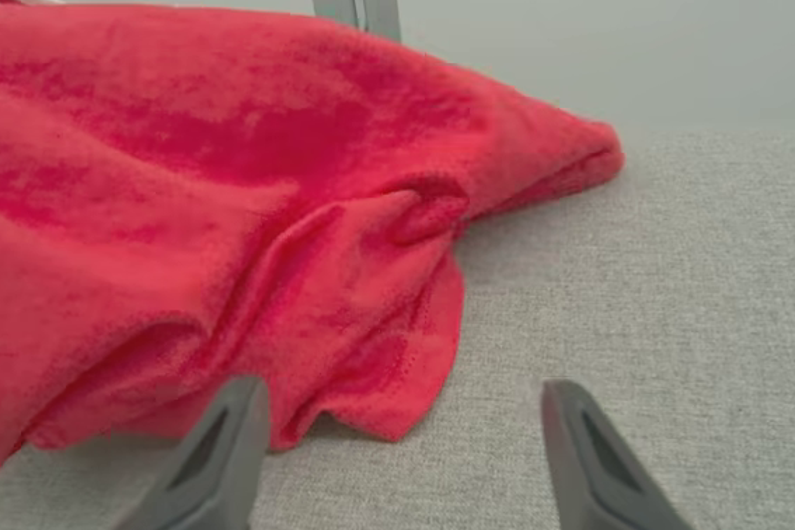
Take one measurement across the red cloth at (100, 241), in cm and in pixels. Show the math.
Real size ≈ 12.8 cm
Endpoints: (64, 444), (143, 5)
Size in pixels = √((143 - 64)² + (444 - 5)²) = 446 px
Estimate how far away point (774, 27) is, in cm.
56.3
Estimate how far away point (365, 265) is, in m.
0.206
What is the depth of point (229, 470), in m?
0.089
